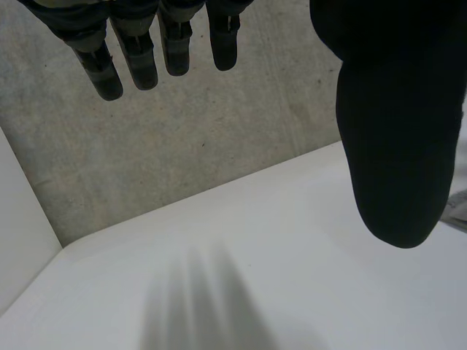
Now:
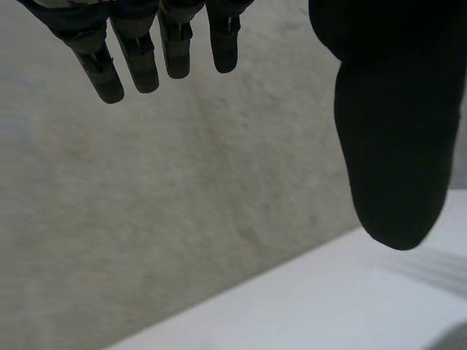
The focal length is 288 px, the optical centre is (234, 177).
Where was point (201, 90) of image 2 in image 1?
out of view
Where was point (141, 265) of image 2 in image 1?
[196, 132]
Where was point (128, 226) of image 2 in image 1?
[182, 91]
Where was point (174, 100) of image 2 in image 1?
out of view
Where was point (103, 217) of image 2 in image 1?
[159, 81]
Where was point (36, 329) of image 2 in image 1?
[104, 182]
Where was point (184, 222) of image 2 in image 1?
[236, 92]
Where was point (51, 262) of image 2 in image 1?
[113, 121]
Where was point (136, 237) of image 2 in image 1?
[190, 103]
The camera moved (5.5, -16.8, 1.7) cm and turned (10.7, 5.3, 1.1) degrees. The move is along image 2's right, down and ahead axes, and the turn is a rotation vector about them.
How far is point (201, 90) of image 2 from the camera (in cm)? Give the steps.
Match in image 1: out of view, so can't triangulate
Estimated depth ≈ 65.7 cm
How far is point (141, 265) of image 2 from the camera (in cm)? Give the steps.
Match in image 1: (196, 132)
Lens distortion: small
With the camera's turn undone = (196, 132) rotated by (-10.7, -5.3, -1.1) degrees = (169, 187)
Disparity in y = 187 − 265 = -78 px
Pixels from centre = 187 − 177 = 10 px
Depth = (focal length × move down − pixels from centre × move ahead) / disparity = (288 × (-16.8) − 10 × 1.7) / (-78) = (-4838.4 − 17) / (-78) = -4855.4 / (-78) = 62.2 cm
